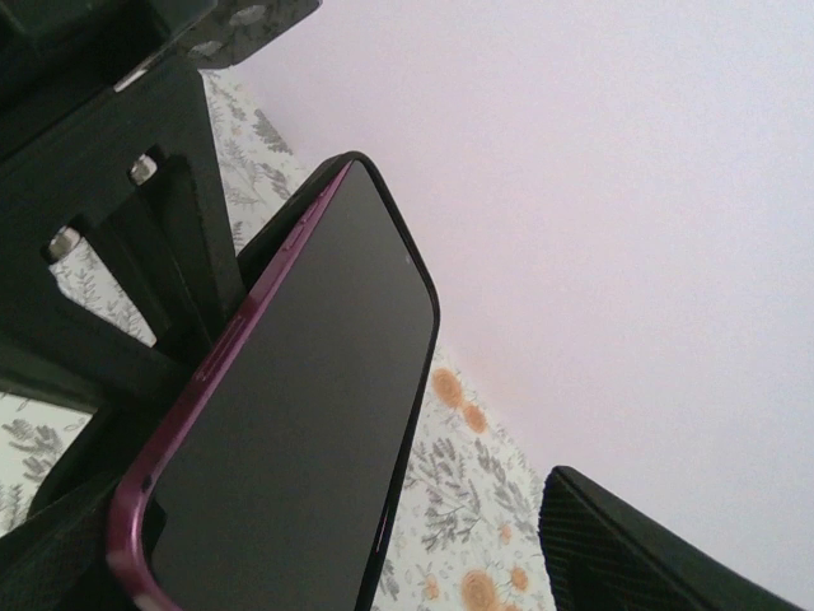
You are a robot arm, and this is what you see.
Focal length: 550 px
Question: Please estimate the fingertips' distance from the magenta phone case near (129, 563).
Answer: 3.5 centimetres.

